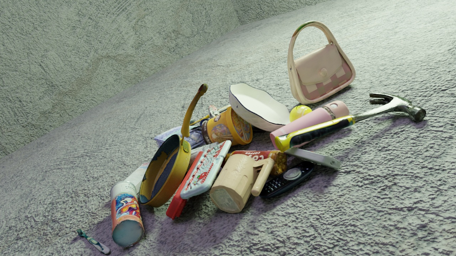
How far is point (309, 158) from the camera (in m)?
0.706
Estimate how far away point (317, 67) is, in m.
0.943
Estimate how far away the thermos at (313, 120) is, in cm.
80.8
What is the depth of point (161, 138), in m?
1.012
